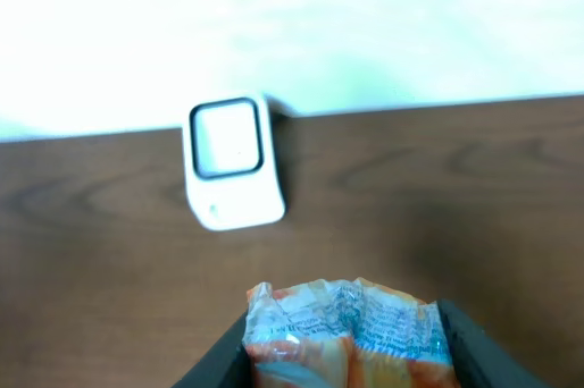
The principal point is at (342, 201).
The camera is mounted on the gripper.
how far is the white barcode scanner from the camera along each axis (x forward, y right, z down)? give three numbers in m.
(0.362, -0.110, -0.033)
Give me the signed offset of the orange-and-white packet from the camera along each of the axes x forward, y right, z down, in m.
(0.073, 0.001, 0.029)
